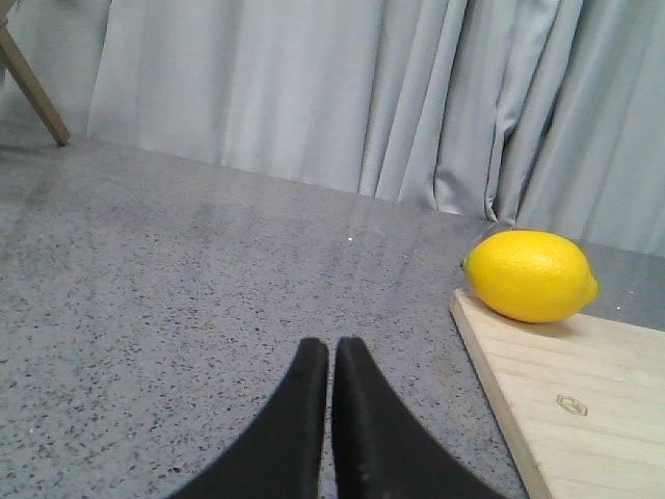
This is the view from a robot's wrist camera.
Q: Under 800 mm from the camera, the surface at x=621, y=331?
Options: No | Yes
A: Yes
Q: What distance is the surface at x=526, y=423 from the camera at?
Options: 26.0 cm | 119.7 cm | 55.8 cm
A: 26.0 cm
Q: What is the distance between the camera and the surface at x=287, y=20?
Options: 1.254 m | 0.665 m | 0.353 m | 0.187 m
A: 0.665 m
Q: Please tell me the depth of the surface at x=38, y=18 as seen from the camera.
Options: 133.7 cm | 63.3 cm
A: 63.3 cm
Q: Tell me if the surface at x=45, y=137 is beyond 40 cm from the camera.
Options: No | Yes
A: Yes
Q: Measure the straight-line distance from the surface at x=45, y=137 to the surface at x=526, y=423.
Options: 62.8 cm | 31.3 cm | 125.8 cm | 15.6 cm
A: 62.8 cm
